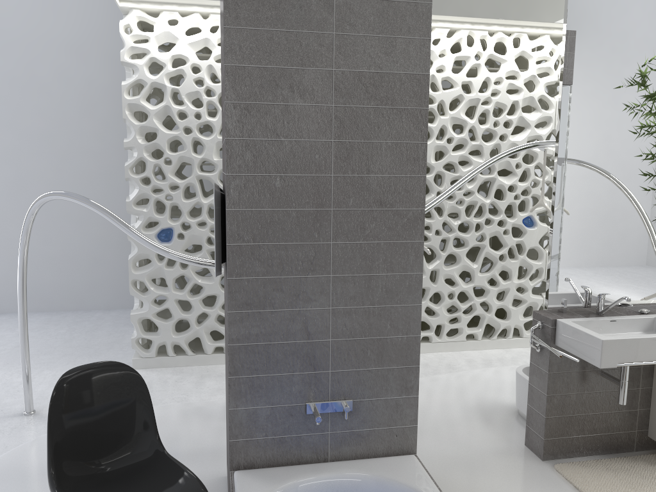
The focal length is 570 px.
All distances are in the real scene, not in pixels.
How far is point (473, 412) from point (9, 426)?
325 cm

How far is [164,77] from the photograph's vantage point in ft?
15.9

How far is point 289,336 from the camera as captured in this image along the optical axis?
89.7 inches

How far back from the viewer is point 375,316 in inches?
92.1

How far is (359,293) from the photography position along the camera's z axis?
2.31 metres

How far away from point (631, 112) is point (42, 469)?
3.87 m

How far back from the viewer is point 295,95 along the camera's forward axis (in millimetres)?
2152

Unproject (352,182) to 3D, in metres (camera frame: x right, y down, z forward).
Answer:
(0.09, -0.25, 2.24)

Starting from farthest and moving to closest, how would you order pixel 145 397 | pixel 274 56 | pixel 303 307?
pixel 145 397 > pixel 303 307 > pixel 274 56

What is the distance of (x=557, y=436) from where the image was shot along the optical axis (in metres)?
3.30

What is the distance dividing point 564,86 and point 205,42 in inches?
120

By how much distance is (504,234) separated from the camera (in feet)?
19.0

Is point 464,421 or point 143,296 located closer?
point 464,421

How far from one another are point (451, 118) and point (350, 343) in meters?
3.62

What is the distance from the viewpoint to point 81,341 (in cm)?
592

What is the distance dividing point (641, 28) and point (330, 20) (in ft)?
6.77

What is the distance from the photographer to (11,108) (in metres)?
6.67

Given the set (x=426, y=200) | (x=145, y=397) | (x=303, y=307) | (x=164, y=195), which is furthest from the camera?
(x=426, y=200)

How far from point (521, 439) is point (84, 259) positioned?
560 cm

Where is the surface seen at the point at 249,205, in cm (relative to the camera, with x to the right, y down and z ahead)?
(-30, -15, 218)

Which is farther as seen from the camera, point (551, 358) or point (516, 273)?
point (516, 273)

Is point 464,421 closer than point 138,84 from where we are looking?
Yes

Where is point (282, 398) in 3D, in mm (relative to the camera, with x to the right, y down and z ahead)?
(-184, 619, 2310)
